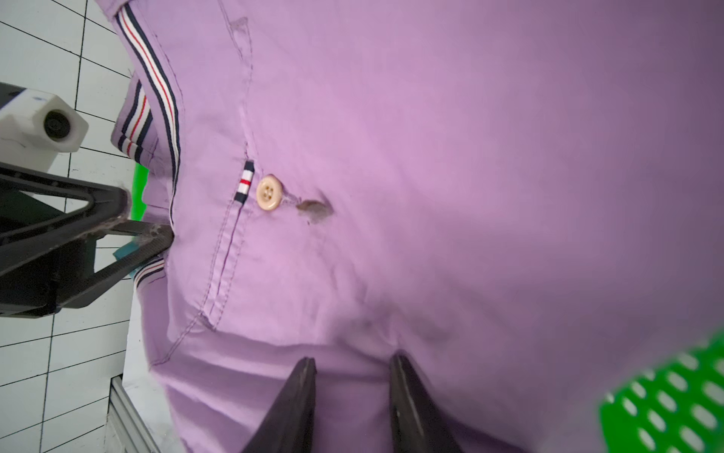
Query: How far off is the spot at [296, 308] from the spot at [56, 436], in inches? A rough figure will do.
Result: ~28 inches
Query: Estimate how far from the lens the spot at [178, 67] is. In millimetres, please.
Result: ~162 millimetres
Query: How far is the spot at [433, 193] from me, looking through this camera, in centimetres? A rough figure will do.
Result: ~9 centimetres
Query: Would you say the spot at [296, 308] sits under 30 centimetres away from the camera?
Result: yes
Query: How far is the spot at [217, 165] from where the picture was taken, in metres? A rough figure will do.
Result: ~0.15 metres
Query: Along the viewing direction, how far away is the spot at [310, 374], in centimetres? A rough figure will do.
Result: ~9 centimetres
